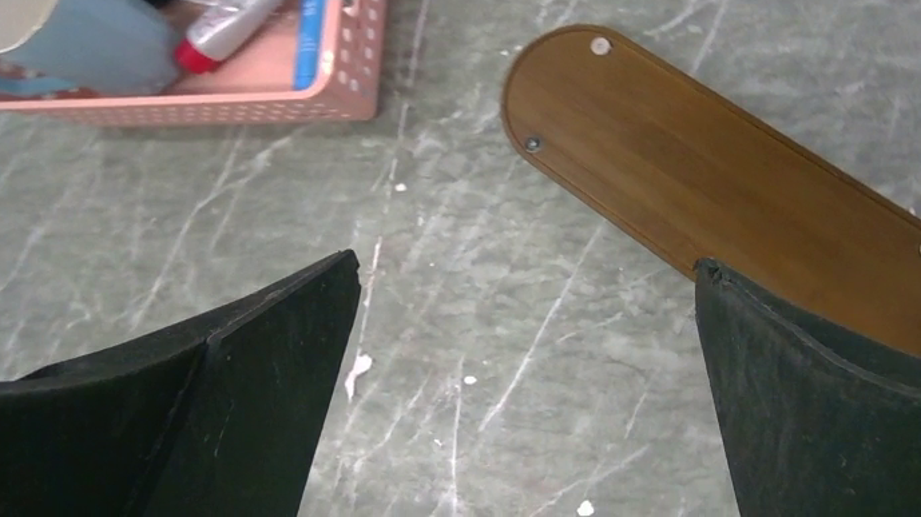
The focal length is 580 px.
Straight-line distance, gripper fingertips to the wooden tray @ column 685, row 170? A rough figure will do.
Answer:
222 millimeters
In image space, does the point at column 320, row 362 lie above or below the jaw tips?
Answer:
below
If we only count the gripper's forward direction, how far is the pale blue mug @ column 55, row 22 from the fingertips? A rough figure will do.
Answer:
238 millimeters
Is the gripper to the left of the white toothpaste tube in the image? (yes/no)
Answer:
no
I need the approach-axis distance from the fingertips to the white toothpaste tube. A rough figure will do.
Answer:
300 millimeters
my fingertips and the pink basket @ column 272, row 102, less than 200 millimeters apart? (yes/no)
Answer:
no
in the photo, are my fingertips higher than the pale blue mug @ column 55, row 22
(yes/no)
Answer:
no
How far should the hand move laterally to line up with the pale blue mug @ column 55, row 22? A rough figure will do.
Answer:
309 millimeters to the left
